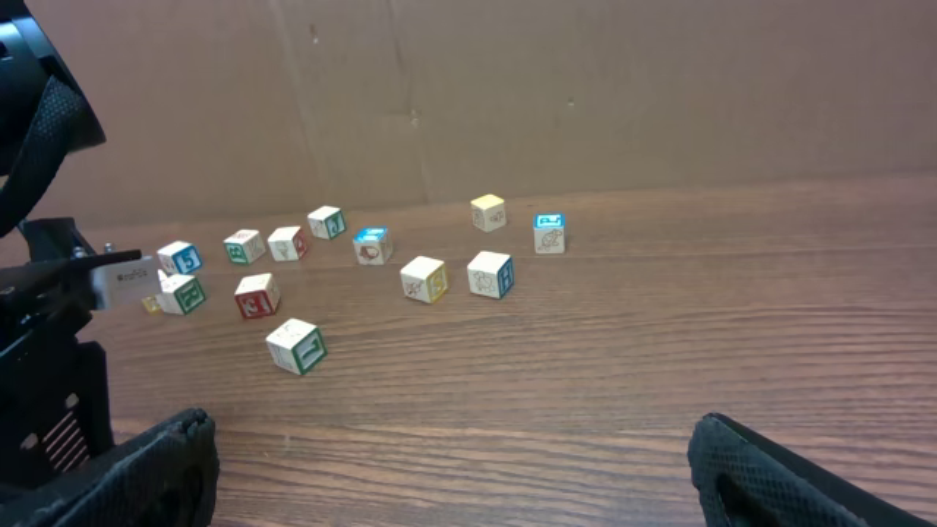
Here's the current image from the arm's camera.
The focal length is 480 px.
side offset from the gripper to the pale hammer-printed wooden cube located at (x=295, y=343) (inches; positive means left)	+5.2
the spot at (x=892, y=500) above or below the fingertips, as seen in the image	below
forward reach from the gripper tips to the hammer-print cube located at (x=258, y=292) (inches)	12.6
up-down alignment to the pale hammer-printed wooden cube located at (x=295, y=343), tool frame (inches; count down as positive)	+5.4
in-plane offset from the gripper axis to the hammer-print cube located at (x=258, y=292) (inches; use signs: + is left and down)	+7.7, +5.5
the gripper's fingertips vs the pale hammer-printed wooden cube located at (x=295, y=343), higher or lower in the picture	lower
